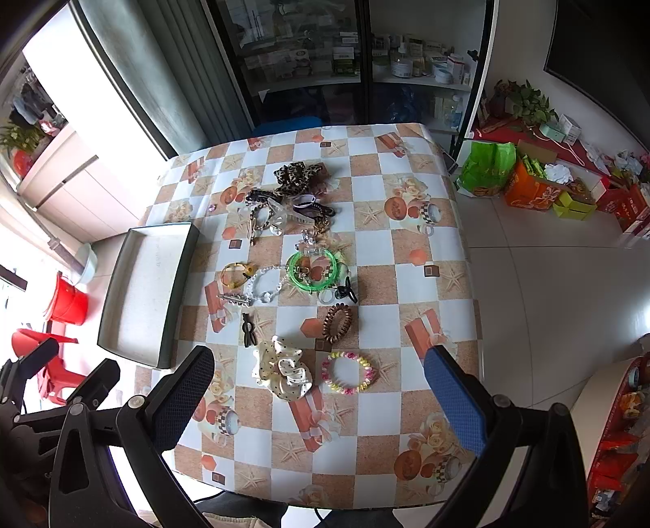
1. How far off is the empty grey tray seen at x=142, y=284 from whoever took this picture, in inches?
About 17.6 inches
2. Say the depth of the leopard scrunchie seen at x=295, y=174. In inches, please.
About 17.8 inches
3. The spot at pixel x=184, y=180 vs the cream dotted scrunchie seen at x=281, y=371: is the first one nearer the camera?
Nope
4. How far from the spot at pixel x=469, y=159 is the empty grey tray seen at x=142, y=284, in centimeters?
About 130.1 centimeters
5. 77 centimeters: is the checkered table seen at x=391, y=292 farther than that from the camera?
Nope
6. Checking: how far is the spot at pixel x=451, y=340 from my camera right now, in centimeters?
About 32.9 centimeters
